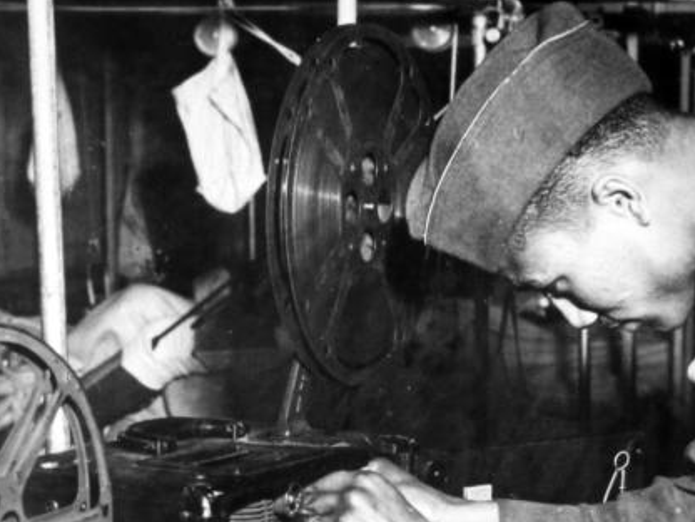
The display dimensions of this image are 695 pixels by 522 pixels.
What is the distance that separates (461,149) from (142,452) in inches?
32.4

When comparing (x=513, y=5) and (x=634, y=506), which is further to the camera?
(x=513, y=5)

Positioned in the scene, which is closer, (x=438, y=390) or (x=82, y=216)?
(x=438, y=390)

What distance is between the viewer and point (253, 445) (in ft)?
7.65

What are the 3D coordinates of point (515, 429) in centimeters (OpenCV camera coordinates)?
(82, 82, 569)

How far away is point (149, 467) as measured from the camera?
211 centimetres

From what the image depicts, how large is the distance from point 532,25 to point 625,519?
41.4 inches

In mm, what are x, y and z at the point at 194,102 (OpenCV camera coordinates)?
(-584, -606, 4589)

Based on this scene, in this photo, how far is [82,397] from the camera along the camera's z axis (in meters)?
1.82

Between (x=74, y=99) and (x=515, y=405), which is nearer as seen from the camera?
(x=515, y=405)

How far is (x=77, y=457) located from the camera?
1913mm

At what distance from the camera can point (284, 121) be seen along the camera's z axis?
239 cm

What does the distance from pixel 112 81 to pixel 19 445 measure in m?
6.33

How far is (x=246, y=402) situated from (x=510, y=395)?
69.5 inches

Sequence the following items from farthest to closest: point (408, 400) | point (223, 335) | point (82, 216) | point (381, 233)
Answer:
point (82, 216)
point (223, 335)
point (408, 400)
point (381, 233)

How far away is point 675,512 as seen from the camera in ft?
7.77

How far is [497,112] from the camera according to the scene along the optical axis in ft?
6.53

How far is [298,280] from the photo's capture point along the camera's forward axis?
2462 millimetres

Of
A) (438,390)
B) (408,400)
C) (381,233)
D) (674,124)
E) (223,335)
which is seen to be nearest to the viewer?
(674,124)

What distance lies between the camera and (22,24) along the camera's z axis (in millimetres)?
7212

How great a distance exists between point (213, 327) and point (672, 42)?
249 cm

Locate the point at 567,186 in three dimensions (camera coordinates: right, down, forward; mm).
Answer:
(364, -123, 1923)

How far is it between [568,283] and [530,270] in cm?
7
